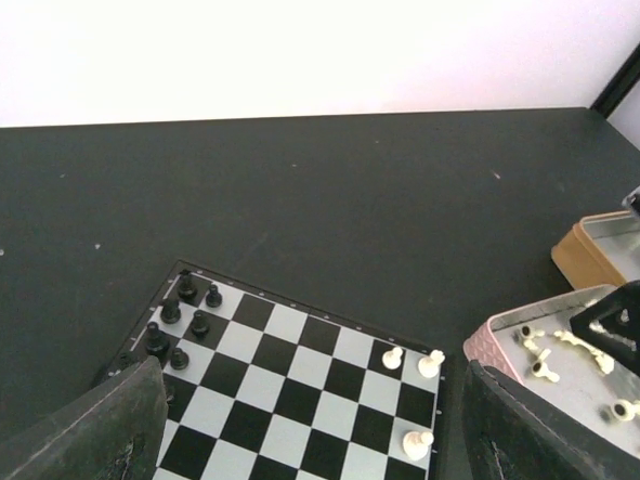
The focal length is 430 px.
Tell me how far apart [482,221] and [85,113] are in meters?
0.533

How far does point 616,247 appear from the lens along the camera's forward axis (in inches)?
21.40

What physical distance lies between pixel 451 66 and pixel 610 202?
0.999 ft

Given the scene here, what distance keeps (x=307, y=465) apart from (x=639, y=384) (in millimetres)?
345

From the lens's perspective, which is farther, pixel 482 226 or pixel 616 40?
pixel 616 40

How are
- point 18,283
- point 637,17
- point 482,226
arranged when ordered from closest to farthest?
point 18,283 < point 482,226 < point 637,17

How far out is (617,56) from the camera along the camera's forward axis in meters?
0.732

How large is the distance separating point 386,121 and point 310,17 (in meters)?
0.187

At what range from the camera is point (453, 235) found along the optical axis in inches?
20.26

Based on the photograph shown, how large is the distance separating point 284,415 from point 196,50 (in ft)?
1.443

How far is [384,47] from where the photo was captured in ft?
1.949

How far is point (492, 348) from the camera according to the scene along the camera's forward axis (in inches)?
14.84

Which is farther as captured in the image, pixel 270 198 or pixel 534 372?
pixel 270 198

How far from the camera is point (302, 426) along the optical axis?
33.1 centimetres

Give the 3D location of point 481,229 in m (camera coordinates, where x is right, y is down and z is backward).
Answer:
(0.200, -0.013, -0.530)

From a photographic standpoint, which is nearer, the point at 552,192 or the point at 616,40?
the point at 552,192

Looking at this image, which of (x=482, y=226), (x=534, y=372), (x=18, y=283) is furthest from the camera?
(x=482, y=226)

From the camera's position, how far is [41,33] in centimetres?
46.3

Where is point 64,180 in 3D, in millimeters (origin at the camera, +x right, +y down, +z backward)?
(-288, -67, -470)

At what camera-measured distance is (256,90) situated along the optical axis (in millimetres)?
591

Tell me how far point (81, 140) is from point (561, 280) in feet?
1.970

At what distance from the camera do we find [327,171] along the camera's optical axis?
1.804ft

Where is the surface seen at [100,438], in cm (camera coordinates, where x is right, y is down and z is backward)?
(-3.6, 3.2, -6.8)
